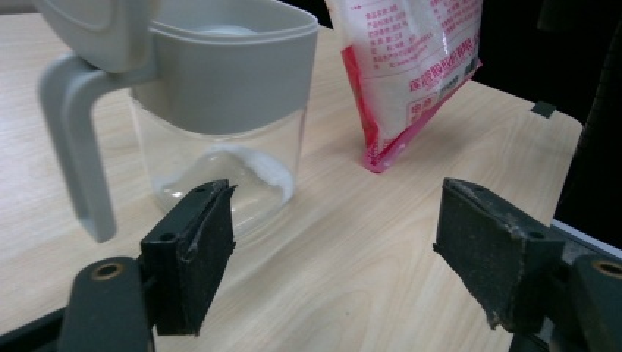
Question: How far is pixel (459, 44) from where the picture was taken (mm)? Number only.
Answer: 224

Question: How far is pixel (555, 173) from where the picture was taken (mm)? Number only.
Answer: 268

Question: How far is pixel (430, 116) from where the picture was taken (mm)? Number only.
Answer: 241

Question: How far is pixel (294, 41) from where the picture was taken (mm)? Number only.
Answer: 122

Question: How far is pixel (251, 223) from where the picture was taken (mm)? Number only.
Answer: 180

